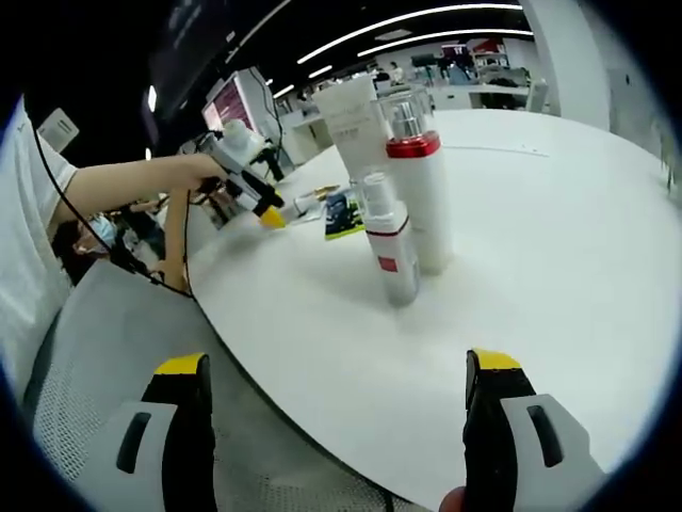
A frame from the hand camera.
> I want to know how far the red collar located at x=413, y=146 is from the camera.
(A) 633mm (B) 140mm (C) 297mm
B
> I need to know which of the pale tall container located at x=357, y=128 and pixel x=376, y=316 is farther from the camera.
(A) the pale tall container located at x=357, y=128 (B) pixel x=376, y=316
B
> Figure out whether pixel x=510, y=257 or pixel x=439, y=149 is nearer the camera.
(A) pixel x=510, y=257 (B) pixel x=439, y=149
B
> depth of pixel x=198, y=303
(A) 228mm (B) 347mm
B
> Taking depth into account, what's the distance between the red collar located at x=413, y=146 and the pale tall container located at x=357, y=128?
(A) 58mm (B) 16mm (C) 8mm (D) 30mm
A
